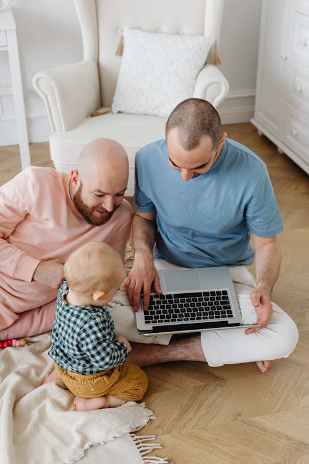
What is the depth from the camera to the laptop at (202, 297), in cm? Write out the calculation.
Opposite edges: (138, 331), (255, 323)
True size parallel to the image plane: about 37.5 cm
Size in pixels = sqrt((255 - 138)^2 + (331 - 323)^2) = 117 px
Focal length: about 580 px
Distance = focal length * true size / size in pixels = 580 * 37.5 / 117 = 185.9 cm
